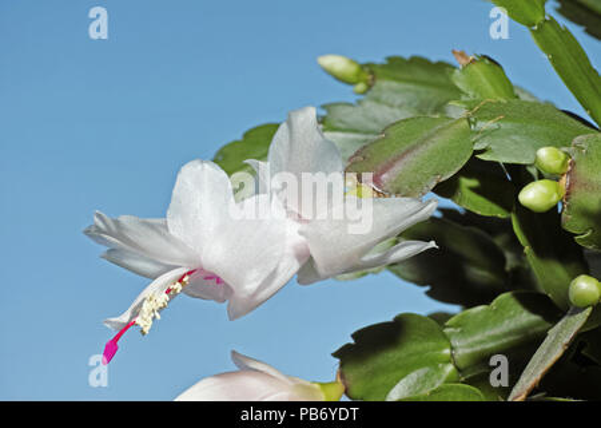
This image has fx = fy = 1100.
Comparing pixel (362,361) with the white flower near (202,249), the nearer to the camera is the white flower near (202,249).
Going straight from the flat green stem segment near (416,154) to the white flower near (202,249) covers 0.057 meters.
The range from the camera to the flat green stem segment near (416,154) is 0.250 meters.
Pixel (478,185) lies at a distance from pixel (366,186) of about 0.033 meters.
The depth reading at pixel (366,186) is 0.244 meters.
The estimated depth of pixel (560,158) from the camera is 0.235 meters.
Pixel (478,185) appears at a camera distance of 0.261 meters.
